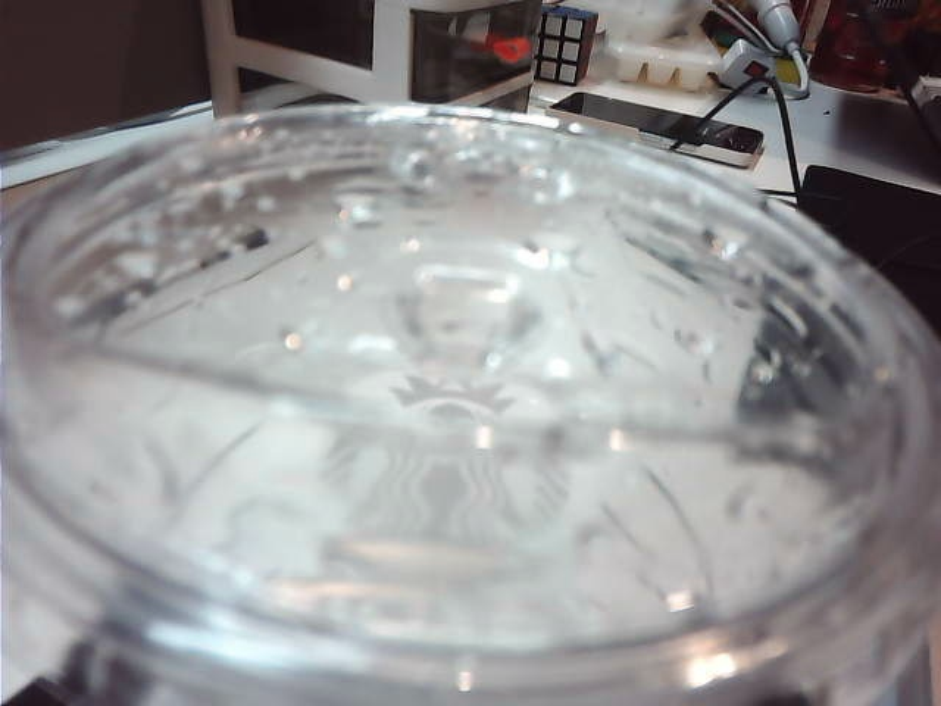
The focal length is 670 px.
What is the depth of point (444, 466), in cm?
22.3
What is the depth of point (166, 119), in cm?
40.9
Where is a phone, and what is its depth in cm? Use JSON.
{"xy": [724, 143], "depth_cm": 50.4}
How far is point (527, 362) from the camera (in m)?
0.278
